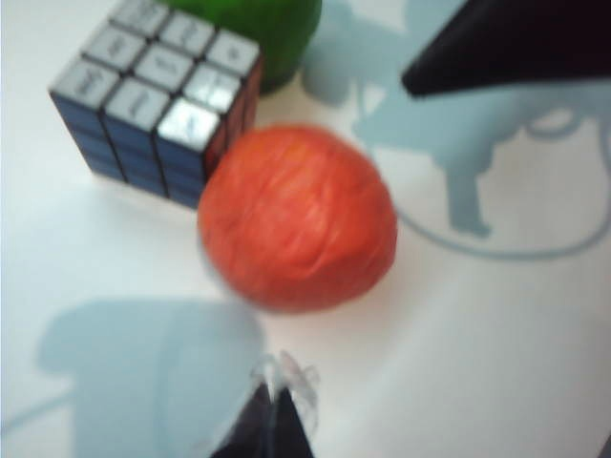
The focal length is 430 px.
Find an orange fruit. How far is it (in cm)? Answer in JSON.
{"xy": [298, 218], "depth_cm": 13.7}
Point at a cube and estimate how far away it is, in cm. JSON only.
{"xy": [158, 94], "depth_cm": 15.1}
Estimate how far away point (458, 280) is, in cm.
21.1
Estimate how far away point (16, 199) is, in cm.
18.6
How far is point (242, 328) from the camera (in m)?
0.183
